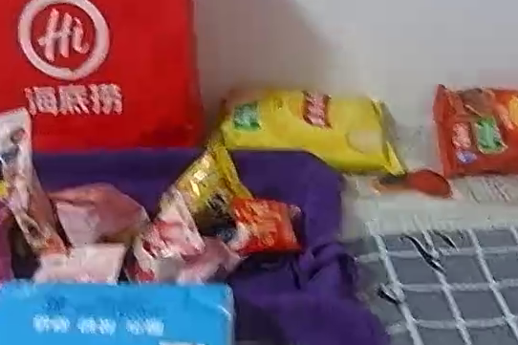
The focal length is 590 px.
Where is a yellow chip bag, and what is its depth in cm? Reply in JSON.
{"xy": [337, 129], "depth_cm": 57.3}
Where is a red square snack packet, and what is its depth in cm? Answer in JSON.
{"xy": [485, 129], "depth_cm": 57.4}
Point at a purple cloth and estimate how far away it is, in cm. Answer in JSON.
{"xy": [300, 302], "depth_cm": 38.3}
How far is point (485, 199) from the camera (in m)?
0.545
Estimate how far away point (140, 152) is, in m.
0.549
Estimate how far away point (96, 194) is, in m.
0.444
